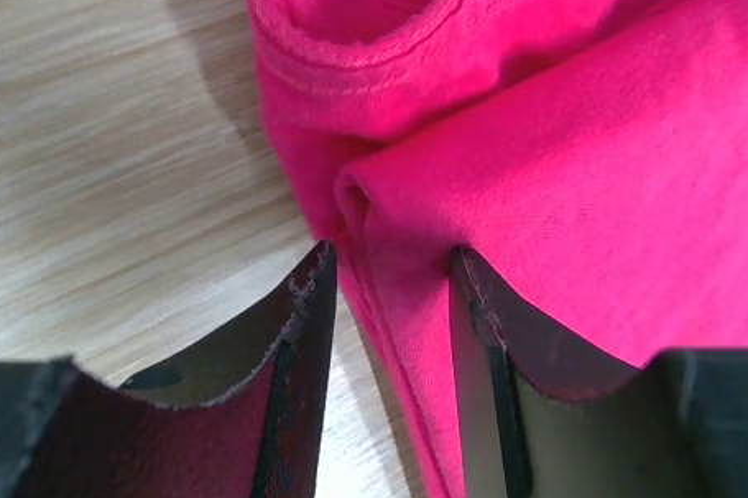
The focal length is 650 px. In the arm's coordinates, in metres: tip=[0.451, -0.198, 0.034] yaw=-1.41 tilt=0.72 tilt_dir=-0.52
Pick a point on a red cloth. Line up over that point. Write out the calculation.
Red cloth: pixel (660, 101)
Where the gripper would land: (396, 256)
Error right in the picture ≈ 0.066 m
Error up in the picture ≈ 0.032 m
Picture right, in the arm's axes = (cos(yaw), sin(yaw)) = (cos(-1.41), sin(-1.41)) = (0.160, -0.987)
Picture up, in the arm's axes = (-sin(yaw), cos(yaw)) = (0.987, 0.160)
Move = error right × picture right + error up × picture up = 0.066 × (0.160, -0.987) + 0.032 × (0.987, 0.160) = (0.042, -0.060) m
Goal = tip + move = (0.451, -0.198) + (0.042, -0.060) = (0.493, -0.258) m
Distance to move = √(0.042² + (-0.060)²) = 0.073 m
Already lined up (within 0.02 m)? 0.073 ≥ 0.02, so no
